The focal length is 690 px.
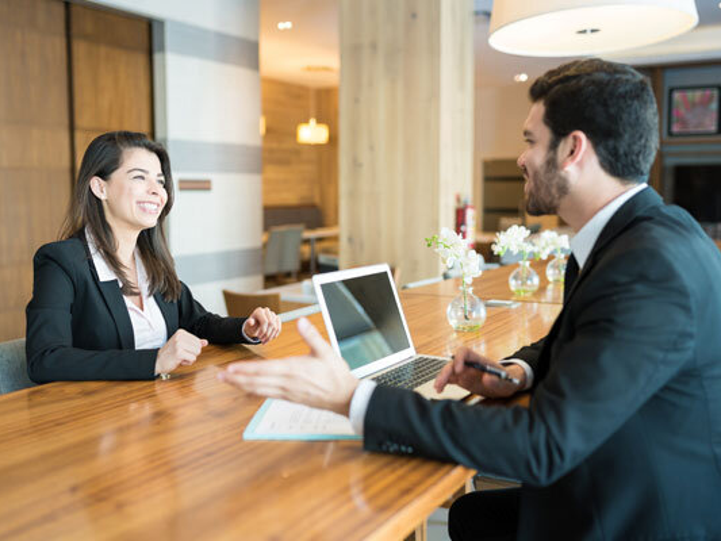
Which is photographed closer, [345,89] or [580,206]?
[580,206]

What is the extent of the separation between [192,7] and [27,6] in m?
1.34

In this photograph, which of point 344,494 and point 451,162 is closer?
point 344,494

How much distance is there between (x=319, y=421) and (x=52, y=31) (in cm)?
416

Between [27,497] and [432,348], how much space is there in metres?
1.24

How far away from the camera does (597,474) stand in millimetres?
1111

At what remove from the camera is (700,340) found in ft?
3.51

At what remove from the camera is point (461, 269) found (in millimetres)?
2340

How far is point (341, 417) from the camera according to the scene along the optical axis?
131 centimetres

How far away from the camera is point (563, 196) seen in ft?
4.14

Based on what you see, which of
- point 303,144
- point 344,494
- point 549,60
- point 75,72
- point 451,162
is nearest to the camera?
point 344,494

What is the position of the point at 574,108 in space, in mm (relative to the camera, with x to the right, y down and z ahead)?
(371, -280, 1196)

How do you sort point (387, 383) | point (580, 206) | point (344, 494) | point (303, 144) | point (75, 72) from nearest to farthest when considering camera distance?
point (344, 494)
point (580, 206)
point (387, 383)
point (75, 72)
point (303, 144)

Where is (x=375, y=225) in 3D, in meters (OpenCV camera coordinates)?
(0.12, -0.38, 5.71)

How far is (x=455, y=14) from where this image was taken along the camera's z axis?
219 inches

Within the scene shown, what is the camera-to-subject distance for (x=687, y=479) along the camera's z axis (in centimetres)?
108

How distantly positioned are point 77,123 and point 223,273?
5.53 ft

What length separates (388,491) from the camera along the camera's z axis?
1.02 metres

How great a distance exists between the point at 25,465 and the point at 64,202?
154 inches

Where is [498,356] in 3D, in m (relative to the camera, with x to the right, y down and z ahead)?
(0.39, 0.24, 1.94)

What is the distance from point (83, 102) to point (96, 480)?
13.9 ft

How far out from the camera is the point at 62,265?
1.87 meters

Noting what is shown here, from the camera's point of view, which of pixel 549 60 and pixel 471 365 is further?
pixel 549 60
